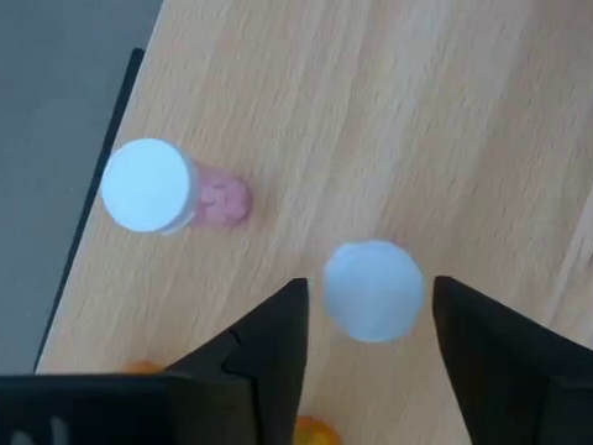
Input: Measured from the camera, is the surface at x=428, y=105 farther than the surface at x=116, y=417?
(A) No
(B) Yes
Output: (B) Yes
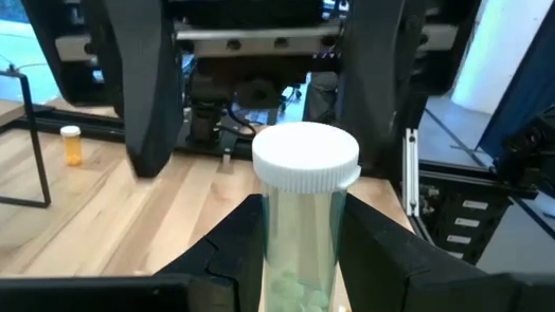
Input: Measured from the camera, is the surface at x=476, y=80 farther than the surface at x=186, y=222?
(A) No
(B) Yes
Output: (B) Yes
